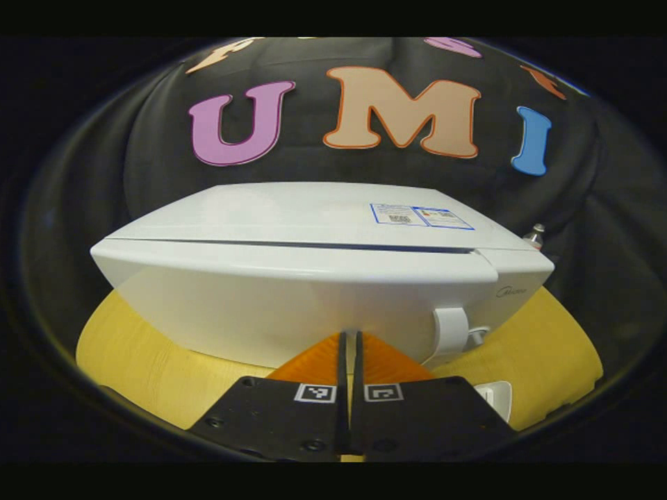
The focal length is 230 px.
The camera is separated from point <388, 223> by 6.7in.
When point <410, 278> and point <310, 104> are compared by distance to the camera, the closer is point <410, 278>.
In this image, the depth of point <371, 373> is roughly 3.5in.
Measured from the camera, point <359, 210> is 7.8in away.
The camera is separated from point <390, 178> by 18.0in.
